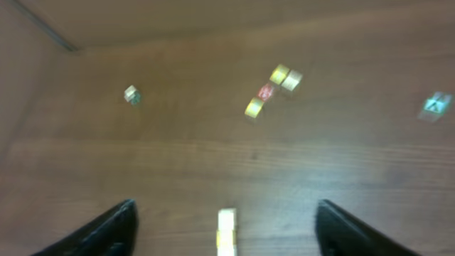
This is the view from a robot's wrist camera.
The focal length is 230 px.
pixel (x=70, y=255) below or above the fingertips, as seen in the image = below
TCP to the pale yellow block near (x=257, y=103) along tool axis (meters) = 0.422
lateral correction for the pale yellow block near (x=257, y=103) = right
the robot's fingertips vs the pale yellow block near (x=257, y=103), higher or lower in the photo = lower
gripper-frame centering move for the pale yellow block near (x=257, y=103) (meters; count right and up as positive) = 0.067, -0.096
